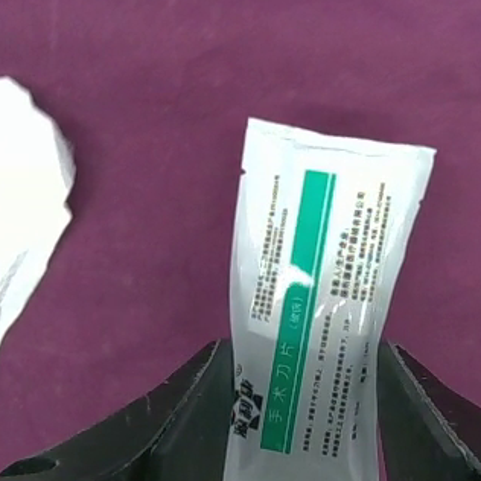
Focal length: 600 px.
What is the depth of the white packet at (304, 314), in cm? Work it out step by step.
True size ~ 3.8 cm
Opposite edges: (229, 302), (381, 327)
Size in pixels = sqrt((381 - 229)**2 + (327 - 302)**2) = 154 px
Distance = focal length * true size / size in pixels = 600 * 3.8 / 154 = 14.8 cm
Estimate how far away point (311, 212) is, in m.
0.14
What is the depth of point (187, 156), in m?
0.17
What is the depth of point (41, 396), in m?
0.18
